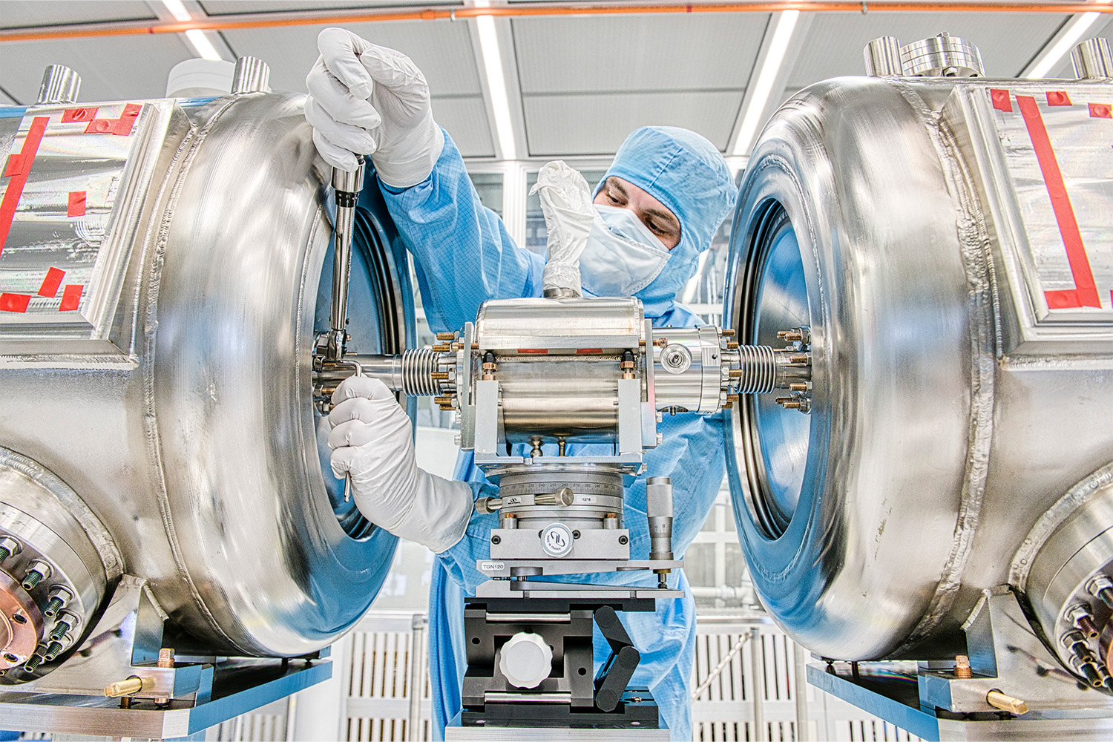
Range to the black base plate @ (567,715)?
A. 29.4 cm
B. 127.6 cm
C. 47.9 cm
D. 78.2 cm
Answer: D. 78.2 cm
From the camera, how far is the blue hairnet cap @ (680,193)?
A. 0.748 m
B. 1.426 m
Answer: B. 1.426 m
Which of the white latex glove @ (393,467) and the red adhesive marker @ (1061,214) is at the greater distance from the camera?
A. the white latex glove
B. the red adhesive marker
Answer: A. the white latex glove
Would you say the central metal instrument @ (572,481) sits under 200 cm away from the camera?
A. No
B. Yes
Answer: B. Yes
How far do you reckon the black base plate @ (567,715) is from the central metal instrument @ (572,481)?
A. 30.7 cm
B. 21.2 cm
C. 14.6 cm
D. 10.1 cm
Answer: B. 21.2 cm
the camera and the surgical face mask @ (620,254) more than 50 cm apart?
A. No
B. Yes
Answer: B. Yes
